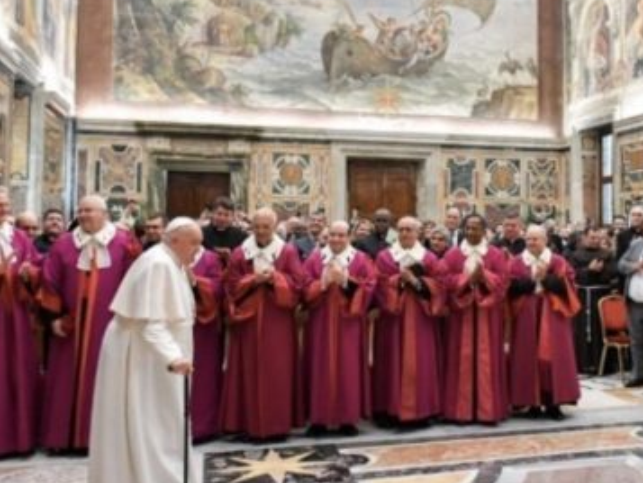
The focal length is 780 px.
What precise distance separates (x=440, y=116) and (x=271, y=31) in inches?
170

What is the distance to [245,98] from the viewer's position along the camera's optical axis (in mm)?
17781

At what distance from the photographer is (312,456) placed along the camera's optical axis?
5.68 metres

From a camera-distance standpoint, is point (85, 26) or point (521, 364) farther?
point (85, 26)

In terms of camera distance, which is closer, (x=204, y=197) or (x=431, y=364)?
(x=431, y=364)

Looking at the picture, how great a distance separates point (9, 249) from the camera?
6.21 metres

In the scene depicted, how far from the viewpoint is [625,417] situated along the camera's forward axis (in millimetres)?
6494

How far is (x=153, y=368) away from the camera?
439cm

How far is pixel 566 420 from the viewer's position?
6.44m

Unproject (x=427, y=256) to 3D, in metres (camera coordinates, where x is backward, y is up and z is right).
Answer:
(-6.70, -0.13, 0.92)

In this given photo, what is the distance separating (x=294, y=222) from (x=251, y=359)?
308 centimetres

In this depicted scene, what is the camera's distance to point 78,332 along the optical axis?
6.08 m

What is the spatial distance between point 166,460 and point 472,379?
2994 millimetres

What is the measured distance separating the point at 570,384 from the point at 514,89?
13317 mm

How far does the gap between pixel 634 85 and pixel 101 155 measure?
11.1 m

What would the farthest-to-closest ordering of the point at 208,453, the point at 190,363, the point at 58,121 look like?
the point at 58,121 → the point at 208,453 → the point at 190,363

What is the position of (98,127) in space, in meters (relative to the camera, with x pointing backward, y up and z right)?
(-17.10, 2.38, -4.50)

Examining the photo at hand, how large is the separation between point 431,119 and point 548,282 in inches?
477

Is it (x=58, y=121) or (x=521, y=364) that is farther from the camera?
(x=58, y=121)

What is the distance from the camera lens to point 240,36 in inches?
697

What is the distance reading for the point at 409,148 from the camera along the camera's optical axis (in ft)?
59.0

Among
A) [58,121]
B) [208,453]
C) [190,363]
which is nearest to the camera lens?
[190,363]

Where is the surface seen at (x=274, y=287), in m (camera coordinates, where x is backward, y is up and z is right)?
(-6.16, -0.35, -0.33)
